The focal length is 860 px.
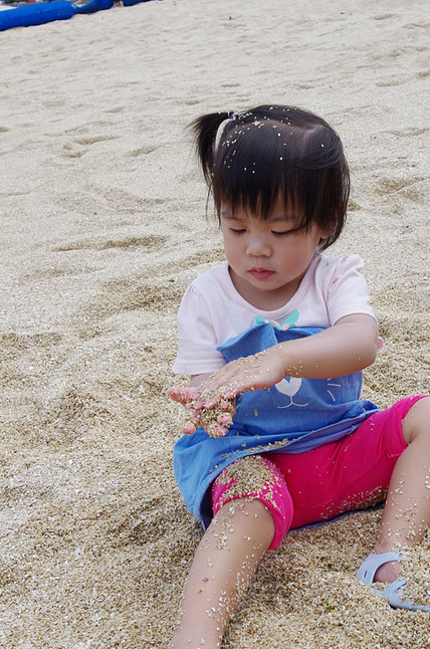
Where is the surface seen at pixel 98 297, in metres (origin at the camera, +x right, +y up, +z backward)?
(-0.35, 0.08, -2.60)

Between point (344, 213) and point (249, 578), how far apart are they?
0.68 meters

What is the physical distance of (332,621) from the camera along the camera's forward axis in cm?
127

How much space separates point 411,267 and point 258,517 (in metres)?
1.39

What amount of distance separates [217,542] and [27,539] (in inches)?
16.0

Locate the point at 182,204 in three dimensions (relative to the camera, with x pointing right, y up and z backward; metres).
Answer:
(-0.13, 0.47, -3.37)

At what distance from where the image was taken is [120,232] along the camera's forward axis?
3142mm

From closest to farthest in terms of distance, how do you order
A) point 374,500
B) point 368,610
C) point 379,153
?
1. point 368,610
2. point 374,500
3. point 379,153

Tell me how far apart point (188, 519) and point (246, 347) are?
34cm

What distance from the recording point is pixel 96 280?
8.94 ft

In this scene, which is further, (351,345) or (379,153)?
(379,153)

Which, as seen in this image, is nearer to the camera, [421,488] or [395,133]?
[421,488]

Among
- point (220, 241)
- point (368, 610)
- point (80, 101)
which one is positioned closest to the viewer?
point (368, 610)

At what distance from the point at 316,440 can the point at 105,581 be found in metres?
0.45

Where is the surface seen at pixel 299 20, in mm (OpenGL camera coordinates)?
(679, 2423, -6798)

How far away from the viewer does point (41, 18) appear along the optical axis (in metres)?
8.94

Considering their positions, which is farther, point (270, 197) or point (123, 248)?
point (123, 248)

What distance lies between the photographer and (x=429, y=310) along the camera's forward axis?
7.57ft

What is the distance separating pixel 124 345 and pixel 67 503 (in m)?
0.67

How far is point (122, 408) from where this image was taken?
2.01 metres

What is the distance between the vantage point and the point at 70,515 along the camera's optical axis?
1.64m

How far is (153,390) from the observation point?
82.2 inches

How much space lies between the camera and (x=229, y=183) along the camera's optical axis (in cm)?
147
